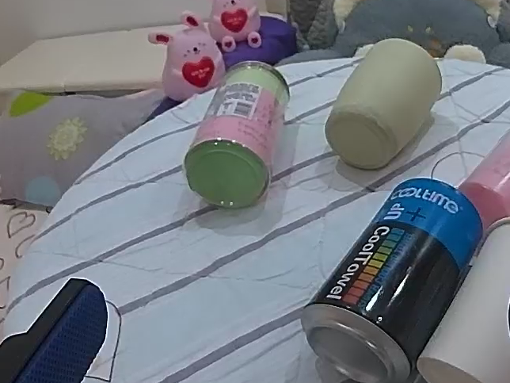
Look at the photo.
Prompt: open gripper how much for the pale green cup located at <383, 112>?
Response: Roughly 7.3 cm.

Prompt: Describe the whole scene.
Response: Several cylindrical containers lie on a pale blue striped cloth, including a pink and green one, a plain pale green one and a black and blue one labelled CoolTowel. Behind them are pink plush toys with red hearts, a grey stuffed toy and a patterned pillow. Part of a dark blue and black object shows at the lower left.

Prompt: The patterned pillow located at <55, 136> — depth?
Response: Roughly 106.7 cm.

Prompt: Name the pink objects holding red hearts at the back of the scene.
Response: Small plush toys

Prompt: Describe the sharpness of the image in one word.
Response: Soft

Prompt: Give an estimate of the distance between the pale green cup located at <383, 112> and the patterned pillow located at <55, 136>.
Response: Roughly 96.5 cm.

